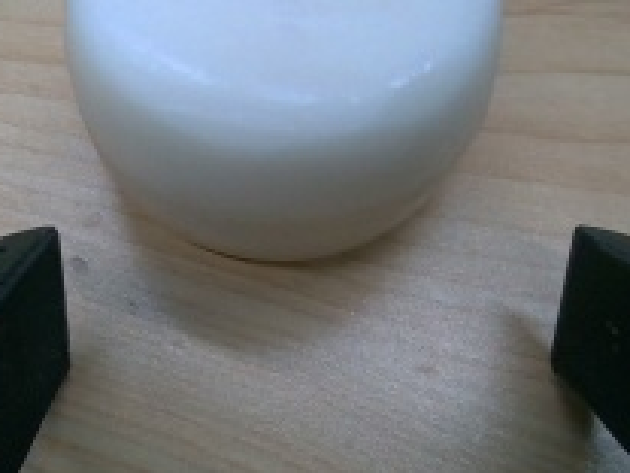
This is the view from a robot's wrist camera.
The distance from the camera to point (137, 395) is 99mm.
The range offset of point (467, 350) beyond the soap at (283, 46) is 23mm.
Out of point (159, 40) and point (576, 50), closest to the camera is point (159, 40).
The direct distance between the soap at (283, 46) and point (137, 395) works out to 56mm.
